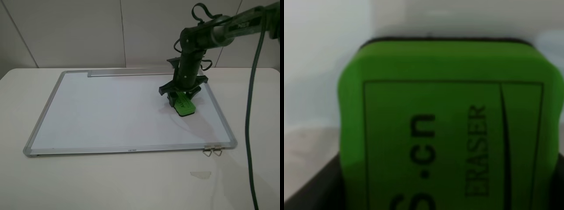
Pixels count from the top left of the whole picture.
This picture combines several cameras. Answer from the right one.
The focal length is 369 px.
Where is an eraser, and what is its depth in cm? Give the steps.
Location: (450, 128)
Endpoints: (341, 128), (558, 128)
Size in pixels = 558 − 341 = 217 px
True size ≈ 5.6 cm
Depth = focal length × true size ÷ size in pixels = 369 × 5.6 ÷ 217 = 9.5 cm
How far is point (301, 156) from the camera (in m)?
0.122
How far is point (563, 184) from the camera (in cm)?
9.5
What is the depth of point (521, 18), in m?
0.105
